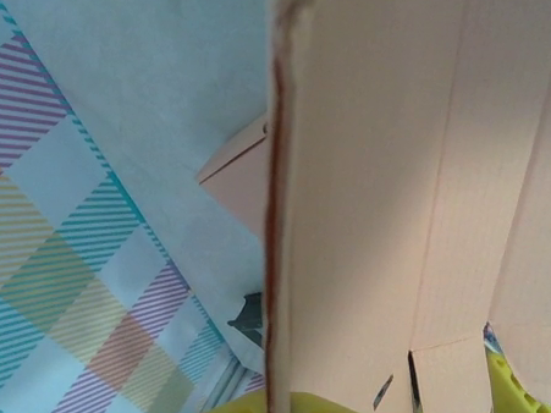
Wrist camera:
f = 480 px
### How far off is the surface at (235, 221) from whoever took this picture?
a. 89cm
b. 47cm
b. 47cm

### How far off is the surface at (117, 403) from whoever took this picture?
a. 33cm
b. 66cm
b. 66cm

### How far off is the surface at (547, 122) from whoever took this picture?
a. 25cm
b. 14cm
b. 14cm

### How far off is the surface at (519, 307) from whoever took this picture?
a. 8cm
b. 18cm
b. 18cm

